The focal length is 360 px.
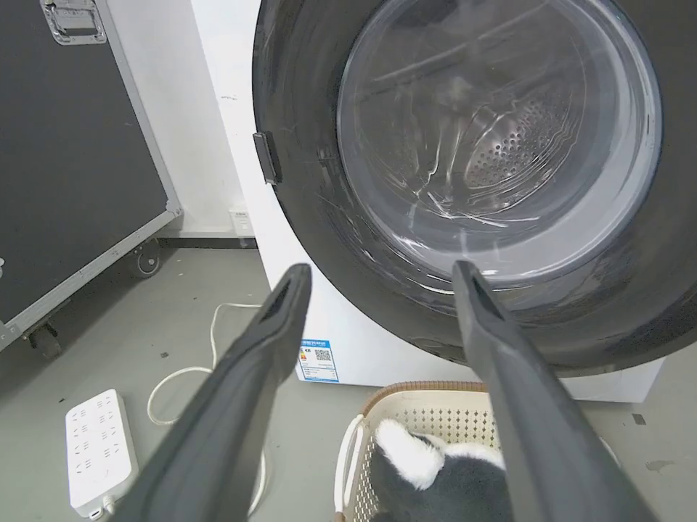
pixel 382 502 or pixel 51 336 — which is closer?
pixel 382 502

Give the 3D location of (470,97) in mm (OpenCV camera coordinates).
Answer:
(142, -192, 394)

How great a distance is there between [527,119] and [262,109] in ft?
0.995

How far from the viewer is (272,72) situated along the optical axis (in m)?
0.375

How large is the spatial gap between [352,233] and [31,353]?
98.5cm

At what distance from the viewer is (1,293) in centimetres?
75.4

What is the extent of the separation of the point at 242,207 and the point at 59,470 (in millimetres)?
764

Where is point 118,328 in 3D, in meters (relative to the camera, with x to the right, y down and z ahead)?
(-0.602, 0.179, 0.996)

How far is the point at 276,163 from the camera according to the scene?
1.396 ft

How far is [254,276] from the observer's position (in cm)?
110.9

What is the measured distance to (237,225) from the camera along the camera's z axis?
4.004ft

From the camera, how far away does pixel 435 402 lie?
502 mm

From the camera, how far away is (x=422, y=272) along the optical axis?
463mm

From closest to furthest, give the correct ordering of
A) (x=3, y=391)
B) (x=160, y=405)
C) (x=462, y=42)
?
1. (x=462, y=42)
2. (x=160, y=405)
3. (x=3, y=391)

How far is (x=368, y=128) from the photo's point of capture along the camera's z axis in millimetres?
433

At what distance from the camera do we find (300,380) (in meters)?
0.696

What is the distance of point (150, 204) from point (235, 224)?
0.808 ft

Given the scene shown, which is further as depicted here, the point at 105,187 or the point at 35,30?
the point at 105,187

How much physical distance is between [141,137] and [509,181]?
42.26 inches

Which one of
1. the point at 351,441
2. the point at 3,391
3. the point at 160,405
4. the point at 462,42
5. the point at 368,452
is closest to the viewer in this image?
the point at 462,42

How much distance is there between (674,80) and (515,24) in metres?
0.160

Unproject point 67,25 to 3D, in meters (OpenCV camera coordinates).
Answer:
(-0.661, -0.554, 0.853)
